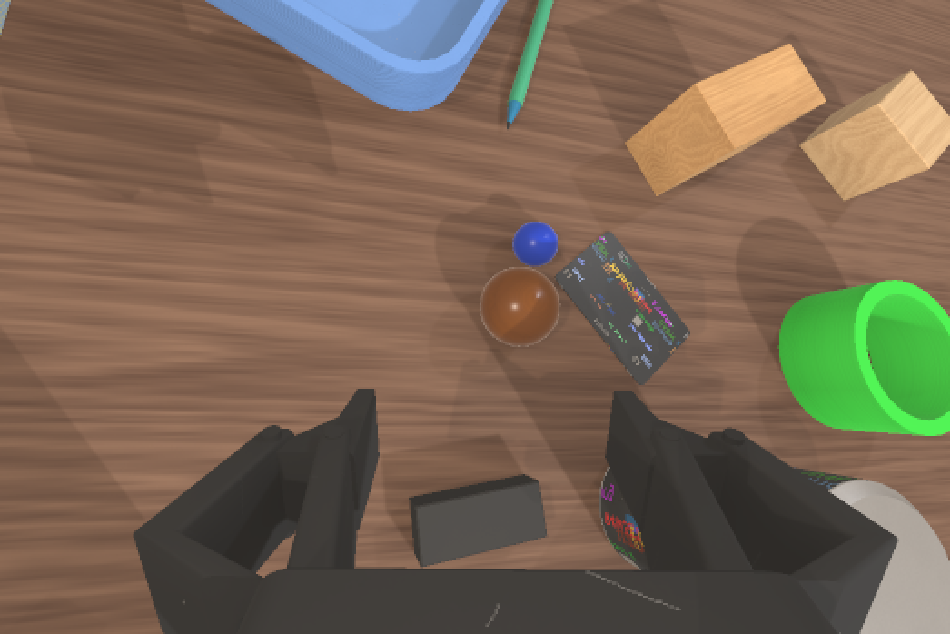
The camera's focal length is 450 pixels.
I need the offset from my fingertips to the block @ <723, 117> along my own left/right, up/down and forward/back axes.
Right by 137 mm / up by 90 mm / forward by 156 mm.
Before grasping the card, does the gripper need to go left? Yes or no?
No.
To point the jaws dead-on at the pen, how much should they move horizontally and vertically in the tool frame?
Right by 37 mm / up by 135 mm.
